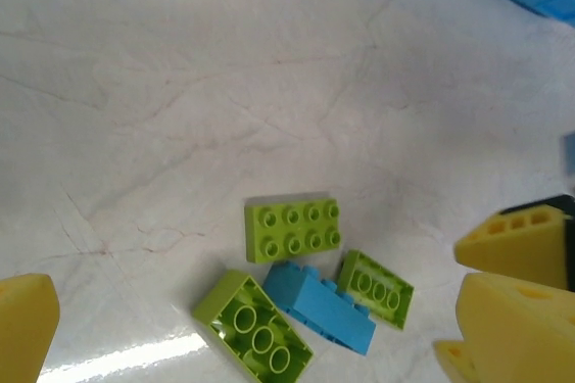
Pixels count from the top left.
wondering how long the blue lego at pixel (310, 299) is
Answer in inches. 2.8
Would a ruler show the outermost green brick at pixel (292, 229) as wider than 0.5 in? yes
What gripper opening do I need for the blue lego at pixel (310, 299) (inches)? 1.1
How far is the lime green brick at pixel (240, 318) located from the outermost green brick at pixel (292, 229) (inches)? 2.2
